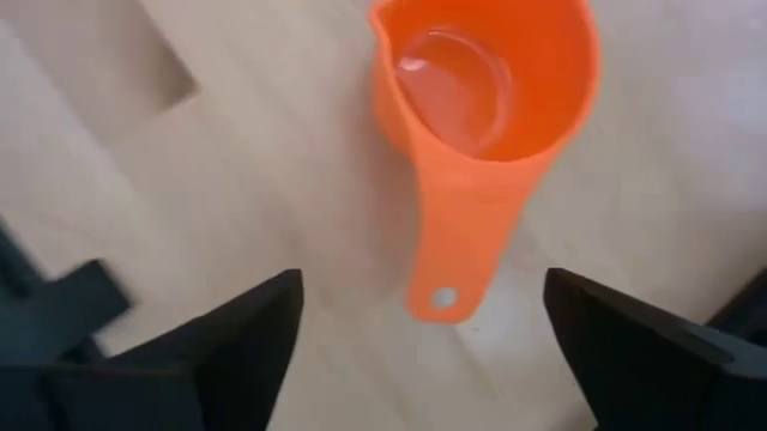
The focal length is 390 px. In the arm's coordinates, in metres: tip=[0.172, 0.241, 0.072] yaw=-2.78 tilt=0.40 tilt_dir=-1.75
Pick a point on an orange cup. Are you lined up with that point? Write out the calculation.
Orange cup: at (477, 181)
Going straight down, the gripper lands at: (372, 253)
Offset right in the picture ~ 0.029 m
Offset up in the picture ~ 0.032 m
Picture right, in the arm's axes = (cos(yaw), sin(yaw)) = (cos(-2.78), sin(-2.78)) = (-0.935, -0.354)
Picture up, in the arm's axes = (-sin(yaw), cos(yaw)) = (0.354, -0.935)
Move = offset right * picture right + offset up * picture up = 0.029 * (-0.935, -0.354) + 0.032 * (0.354, -0.935) = (-0.016, -0.040) m
New position = tip + move = (0.172, 0.241) + (-0.016, -0.040) = (0.156, 0.201) m
Length of the move = sqrt((-0.016)**2 + (-0.040)**2) = 0.043 m
Lined up (within 0.02 m)? 0.043 >= 0.02, so no
